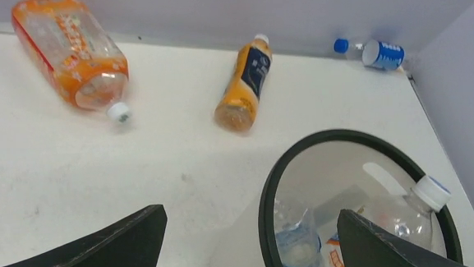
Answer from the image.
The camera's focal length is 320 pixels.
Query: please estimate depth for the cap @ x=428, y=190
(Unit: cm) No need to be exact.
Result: 29 cm.
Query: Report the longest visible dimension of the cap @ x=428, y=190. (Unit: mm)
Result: 29 mm.
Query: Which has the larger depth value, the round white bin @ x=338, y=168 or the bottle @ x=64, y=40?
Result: The bottle.
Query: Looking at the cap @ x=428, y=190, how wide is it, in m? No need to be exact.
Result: 0.02 m.
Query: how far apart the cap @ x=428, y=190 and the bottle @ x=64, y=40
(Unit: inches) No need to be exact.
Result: 18 in.
